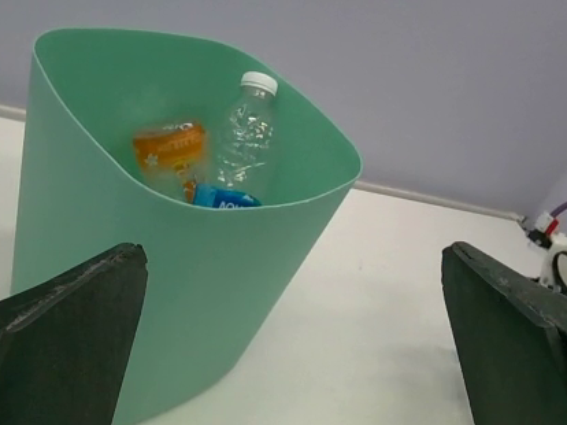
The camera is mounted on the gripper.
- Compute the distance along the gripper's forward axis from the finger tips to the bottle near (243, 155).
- 0.228 m.
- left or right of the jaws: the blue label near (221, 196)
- Left.
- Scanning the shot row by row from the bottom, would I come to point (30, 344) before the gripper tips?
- Yes.
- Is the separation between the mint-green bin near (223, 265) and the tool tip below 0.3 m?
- Yes.
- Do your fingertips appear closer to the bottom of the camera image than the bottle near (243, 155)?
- Yes.
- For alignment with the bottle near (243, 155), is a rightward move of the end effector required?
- No.
